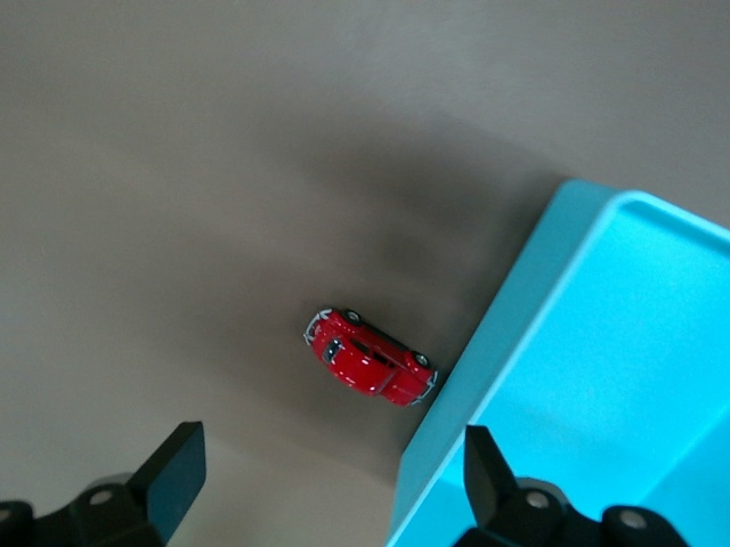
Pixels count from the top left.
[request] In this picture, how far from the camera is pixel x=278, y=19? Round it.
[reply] ~0.29 m
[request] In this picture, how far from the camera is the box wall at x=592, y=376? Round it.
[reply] ~0.37 m
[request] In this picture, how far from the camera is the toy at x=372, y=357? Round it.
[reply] ~0.35 m
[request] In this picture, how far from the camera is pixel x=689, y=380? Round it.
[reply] ~0.36 m
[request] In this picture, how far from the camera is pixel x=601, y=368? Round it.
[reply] ~0.36 m
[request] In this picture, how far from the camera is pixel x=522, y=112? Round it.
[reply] ~0.30 m
